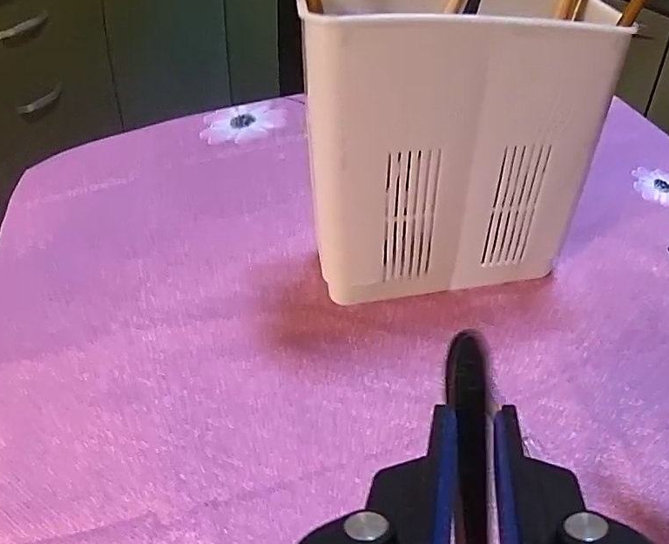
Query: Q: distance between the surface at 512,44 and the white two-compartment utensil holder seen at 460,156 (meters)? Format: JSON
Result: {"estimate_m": 0.057}
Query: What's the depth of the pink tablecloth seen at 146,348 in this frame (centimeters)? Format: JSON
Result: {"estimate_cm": 27.7}
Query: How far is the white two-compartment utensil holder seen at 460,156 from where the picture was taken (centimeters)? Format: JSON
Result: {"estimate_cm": 22.9}
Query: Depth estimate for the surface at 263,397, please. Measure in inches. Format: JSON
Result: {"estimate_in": 10.0}
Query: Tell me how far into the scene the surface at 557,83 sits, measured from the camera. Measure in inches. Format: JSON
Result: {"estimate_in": 8.0}
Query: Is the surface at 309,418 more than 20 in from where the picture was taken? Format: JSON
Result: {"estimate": false}
